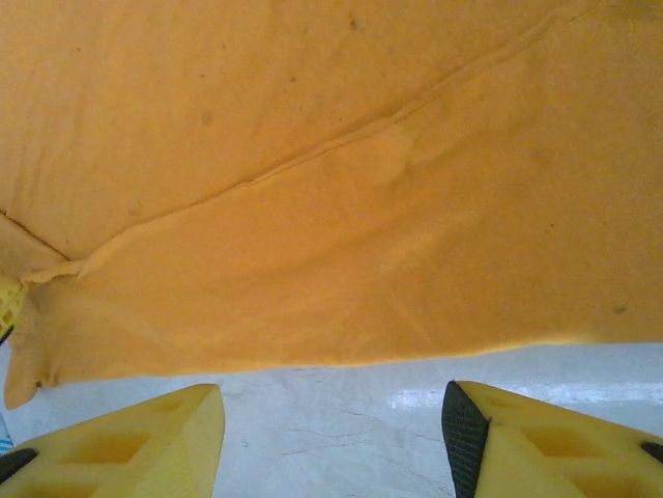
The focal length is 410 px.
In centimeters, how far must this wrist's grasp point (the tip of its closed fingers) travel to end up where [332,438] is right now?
17.0

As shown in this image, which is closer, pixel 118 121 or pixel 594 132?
pixel 594 132

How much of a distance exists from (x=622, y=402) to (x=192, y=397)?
16.4 centimetres

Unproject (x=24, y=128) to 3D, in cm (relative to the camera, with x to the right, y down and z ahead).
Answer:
(-26.4, -10.7, 35.2)

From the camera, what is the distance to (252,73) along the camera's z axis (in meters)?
0.212

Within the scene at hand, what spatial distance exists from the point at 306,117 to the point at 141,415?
160mm

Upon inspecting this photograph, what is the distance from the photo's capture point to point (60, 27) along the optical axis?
289 mm

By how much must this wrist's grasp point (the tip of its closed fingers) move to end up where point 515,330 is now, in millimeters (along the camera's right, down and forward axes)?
(77, -2, 77)

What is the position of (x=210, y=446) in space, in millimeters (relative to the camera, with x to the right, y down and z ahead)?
(-24, 41, 85)

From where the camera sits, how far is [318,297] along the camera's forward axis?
0.724 ft

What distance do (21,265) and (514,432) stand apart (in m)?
0.497

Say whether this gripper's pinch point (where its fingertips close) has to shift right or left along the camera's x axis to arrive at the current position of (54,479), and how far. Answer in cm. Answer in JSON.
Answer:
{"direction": "left", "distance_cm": 4.0}

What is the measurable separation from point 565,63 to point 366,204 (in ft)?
0.310

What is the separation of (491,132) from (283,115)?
102 mm

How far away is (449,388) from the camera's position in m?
0.089

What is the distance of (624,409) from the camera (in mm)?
157

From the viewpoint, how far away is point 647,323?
0.473 ft

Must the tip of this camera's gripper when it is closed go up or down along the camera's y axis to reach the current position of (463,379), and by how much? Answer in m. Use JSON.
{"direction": "down", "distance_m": 0.025}

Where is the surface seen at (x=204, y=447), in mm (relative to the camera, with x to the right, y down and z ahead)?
(-24, 40, 81)

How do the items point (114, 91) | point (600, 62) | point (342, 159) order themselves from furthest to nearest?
point (114, 91) → point (342, 159) → point (600, 62)

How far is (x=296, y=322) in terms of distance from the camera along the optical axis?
0.763 feet

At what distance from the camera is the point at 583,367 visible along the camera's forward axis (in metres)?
0.161

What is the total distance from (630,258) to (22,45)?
1.399 feet

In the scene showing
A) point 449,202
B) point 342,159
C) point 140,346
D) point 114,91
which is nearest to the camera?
point 449,202

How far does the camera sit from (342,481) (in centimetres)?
24.8

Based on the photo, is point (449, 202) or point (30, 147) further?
point (30, 147)
